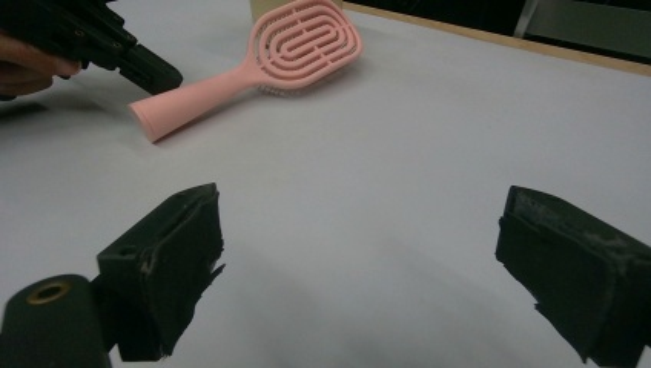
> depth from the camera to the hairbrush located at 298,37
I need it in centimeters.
approximately 29.8 centimeters
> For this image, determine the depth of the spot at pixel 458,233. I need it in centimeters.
approximately 18.9 centimeters
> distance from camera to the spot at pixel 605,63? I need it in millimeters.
approximately 396 millimeters
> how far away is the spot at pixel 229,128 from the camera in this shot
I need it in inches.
approximately 10.6 inches
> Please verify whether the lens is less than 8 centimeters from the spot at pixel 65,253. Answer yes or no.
no
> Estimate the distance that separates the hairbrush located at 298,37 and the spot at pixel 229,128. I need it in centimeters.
approximately 10.6 centimeters
